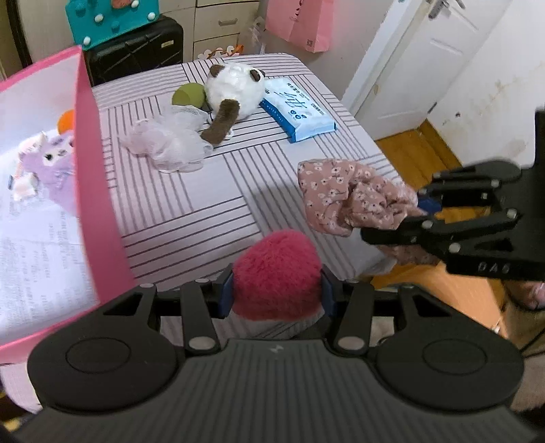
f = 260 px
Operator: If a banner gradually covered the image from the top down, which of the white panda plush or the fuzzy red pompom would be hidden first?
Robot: The white panda plush.
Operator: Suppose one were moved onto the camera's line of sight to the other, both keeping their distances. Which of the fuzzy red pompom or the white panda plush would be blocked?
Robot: The white panda plush.
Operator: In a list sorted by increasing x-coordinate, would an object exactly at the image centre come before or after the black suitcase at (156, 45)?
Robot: After.
